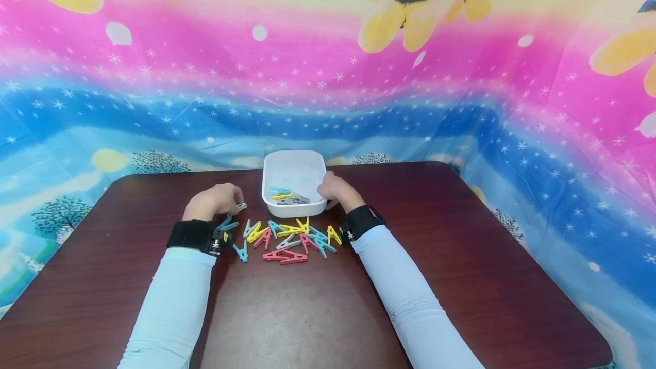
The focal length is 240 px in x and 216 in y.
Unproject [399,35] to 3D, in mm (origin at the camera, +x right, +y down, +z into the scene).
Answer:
(137, -316, 466)

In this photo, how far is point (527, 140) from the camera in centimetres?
54.8

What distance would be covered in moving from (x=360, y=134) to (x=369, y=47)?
25.5cm

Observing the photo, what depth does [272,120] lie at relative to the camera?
1.942 feet

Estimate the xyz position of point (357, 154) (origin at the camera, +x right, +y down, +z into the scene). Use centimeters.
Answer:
(9.2, -10.3, 75.6)

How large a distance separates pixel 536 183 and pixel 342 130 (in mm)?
455

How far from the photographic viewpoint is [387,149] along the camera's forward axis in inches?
29.84

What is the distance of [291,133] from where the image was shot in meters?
0.638

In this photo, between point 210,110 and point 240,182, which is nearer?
point 210,110

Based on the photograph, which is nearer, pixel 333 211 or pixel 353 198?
pixel 353 198

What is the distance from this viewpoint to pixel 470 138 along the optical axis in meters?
0.757

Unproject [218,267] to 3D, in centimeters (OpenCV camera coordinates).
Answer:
(-21.8, 18.4, 47.7)

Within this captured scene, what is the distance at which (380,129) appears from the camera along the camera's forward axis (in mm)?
702

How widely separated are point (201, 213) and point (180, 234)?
49mm

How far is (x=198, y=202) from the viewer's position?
0.434 m

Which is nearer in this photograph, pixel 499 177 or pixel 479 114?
pixel 499 177

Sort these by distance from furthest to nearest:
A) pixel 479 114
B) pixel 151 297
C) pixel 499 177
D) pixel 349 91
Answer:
1. pixel 479 114
2. pixel 499 177
3. pixel 349 91
4. pixel 151 297

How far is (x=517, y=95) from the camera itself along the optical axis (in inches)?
22.55

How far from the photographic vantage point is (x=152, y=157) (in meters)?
0.635

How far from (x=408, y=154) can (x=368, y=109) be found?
0.252 metres

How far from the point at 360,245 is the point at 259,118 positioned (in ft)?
1.322

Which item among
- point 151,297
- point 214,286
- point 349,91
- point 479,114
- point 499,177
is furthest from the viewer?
point 479,114

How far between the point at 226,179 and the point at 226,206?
0.236 metres
